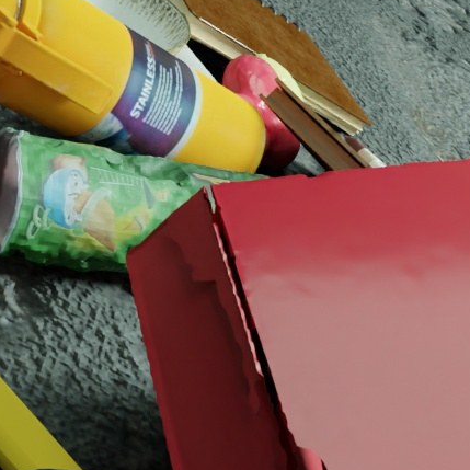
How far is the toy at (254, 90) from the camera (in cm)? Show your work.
Edge pixels: (237, 56), (289, 164)
Real size: about 9.1 cm
Size in pixels = sqrt((289 - 237)^2 + (164 - 56)^2) = 120 px
Focal length: about 1010 px
Distance = focal length * real size / size in pixels = 1010 * 9.1 / 120 = 76.6 cm
